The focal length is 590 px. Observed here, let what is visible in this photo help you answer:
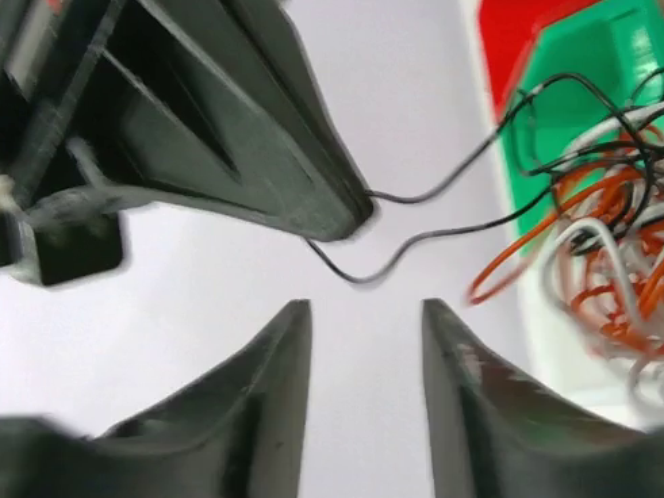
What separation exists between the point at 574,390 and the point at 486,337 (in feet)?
0.58

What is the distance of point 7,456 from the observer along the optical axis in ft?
0.11

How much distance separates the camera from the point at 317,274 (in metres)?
0.80

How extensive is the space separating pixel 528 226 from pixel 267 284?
1.378ft

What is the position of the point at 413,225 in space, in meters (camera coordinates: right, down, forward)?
(0.115, -0.034, 0.816)

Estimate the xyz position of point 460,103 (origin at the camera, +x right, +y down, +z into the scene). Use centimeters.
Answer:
(19.7, -22.2, 87.6)

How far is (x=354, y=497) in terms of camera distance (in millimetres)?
706

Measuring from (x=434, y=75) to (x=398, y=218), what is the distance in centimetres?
24.8

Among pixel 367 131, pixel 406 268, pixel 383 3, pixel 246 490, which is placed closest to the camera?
pixel 246 490

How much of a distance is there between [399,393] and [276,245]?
26.1 centimetres

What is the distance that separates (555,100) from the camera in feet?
1.46

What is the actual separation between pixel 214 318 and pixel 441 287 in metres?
0.31

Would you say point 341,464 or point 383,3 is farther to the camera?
point 383,3

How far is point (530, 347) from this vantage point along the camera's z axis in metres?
0.73

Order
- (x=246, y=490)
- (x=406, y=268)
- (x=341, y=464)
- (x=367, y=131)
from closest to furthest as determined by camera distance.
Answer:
(x=246, y=490) < (x=341, y=464) < (x=406, y=268) < (x=367, y=131)

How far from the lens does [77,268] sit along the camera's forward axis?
0.25 meters

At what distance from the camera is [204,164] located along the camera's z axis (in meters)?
0.16

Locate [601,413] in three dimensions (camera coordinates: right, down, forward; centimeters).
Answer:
(25.2, 15.4, 53.0)

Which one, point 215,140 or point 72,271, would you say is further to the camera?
point 72,271

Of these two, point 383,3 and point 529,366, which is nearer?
point 529,366

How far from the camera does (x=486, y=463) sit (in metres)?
0.07

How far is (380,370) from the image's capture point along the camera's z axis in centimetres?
75.4

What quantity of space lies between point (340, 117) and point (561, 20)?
536 millimetres
